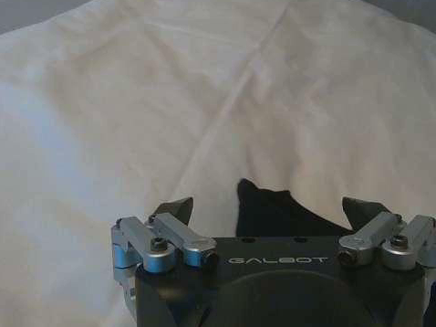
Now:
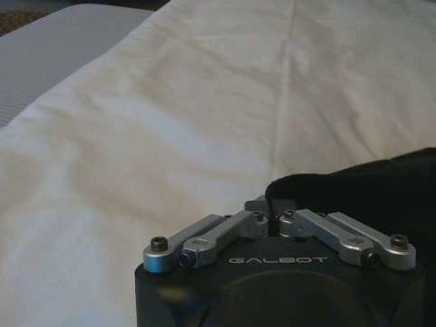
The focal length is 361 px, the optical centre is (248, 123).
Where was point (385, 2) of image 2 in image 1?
[388, 25]
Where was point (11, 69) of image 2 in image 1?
out of view
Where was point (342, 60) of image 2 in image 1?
[311, 88]
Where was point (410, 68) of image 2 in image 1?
[384, 113]
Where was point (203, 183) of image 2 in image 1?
[56, 232]
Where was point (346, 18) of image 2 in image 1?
[337, 37]
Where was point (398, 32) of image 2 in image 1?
[387, 65]
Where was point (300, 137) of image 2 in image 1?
[210, 188]
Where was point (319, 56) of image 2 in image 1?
[286, 78]
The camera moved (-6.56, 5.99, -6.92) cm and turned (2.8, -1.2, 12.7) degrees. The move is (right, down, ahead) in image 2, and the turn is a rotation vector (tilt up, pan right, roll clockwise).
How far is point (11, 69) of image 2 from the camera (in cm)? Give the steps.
Same point in image 1: out of view, so can't triangulate
Depth ≈ 82.5 cm
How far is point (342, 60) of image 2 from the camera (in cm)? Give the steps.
Same point in image 1: (311, 88)
Lens distortion: small
Without the rotation = (311, 88) rotated by (-2.8, 1.2, -12.7) degrees = (311, 92)
Disparity in y = 92 - 60 = 32 px
Pixels from centre = 92 - 123 = -31 px
Depth = (focal length × move down - pixels from centre × move ahead) / disparity = (361 × 5.99 - (-31) × (-6.92)) / 32 = (2162.39 - 214.52) / 32 = 1947.87 / 32 = 60.9 cm
